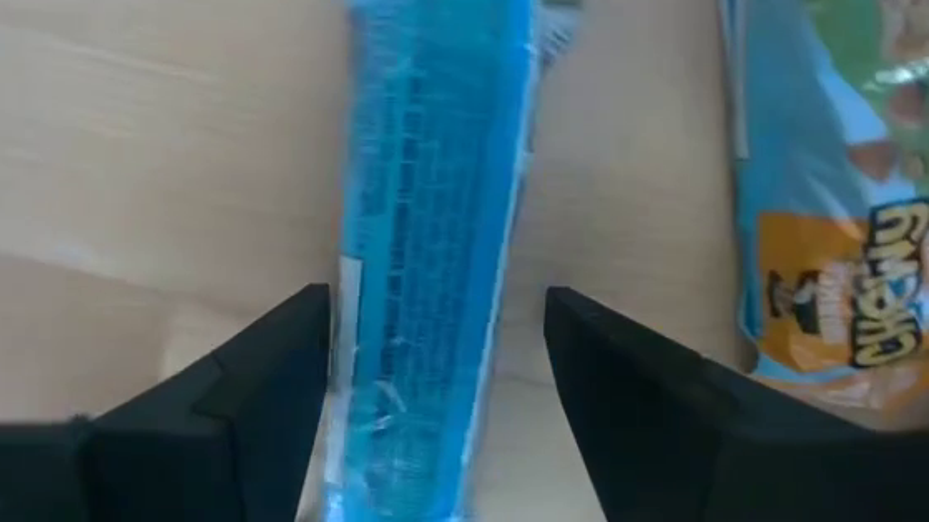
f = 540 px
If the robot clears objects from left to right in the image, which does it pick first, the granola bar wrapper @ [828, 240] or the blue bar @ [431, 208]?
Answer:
The blue bar
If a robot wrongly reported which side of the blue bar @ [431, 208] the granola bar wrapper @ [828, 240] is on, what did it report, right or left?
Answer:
Left
